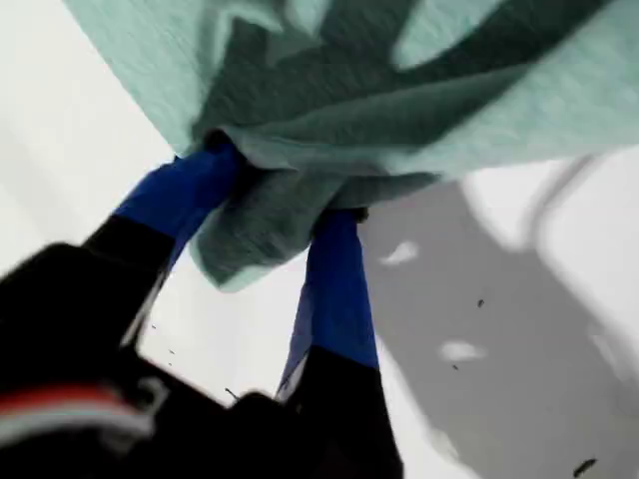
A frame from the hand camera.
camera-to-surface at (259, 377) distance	21.5 cm
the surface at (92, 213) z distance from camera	21.9 cm
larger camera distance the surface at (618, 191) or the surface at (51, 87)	The surface at (51, 87)
